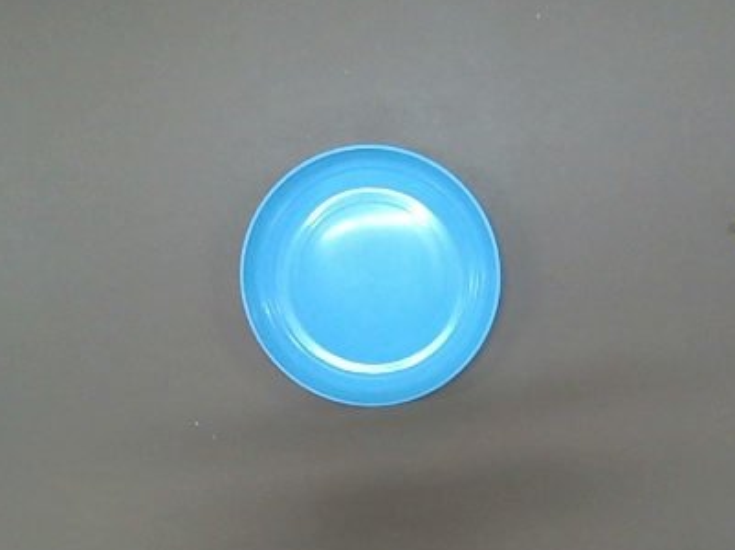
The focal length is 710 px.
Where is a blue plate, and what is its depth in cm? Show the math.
Position in the image: (369, 274)
Endpoints: (239, 275), (503, 275)
Apparent size = 503 − 239 = 264 px
Physical size ≈ 20.1 cm
Distance = focal length × physical size / apparent size = 710 × 20.1 / 264 = 54.1 cm
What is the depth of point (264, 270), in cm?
54.8
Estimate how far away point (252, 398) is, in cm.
57.7
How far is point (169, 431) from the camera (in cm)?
58.2
